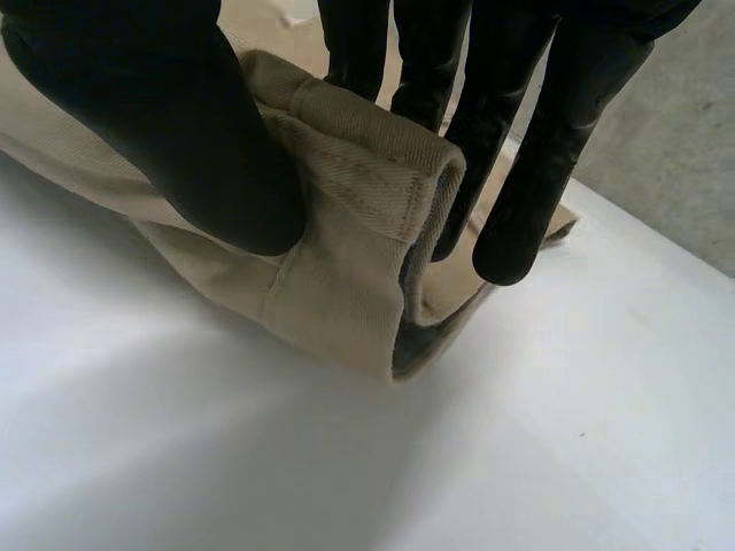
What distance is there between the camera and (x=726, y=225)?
1.812ft

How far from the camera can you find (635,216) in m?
0.612

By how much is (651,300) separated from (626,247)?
8.9 centimetres

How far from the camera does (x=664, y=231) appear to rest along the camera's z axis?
0.594m

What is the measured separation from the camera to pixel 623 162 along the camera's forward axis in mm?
613

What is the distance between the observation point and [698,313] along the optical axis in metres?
0.483

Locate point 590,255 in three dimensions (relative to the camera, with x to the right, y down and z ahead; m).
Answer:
(0.257, -0.018, 0.508)

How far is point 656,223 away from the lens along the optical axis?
59.9 cm

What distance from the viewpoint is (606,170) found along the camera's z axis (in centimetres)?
62.8

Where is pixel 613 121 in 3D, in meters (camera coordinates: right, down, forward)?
(0.341, -0.206, 0.612)

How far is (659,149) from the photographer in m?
0.583

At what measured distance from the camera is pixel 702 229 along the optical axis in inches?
22.36

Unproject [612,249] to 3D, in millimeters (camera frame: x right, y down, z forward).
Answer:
(293, -26, 529)
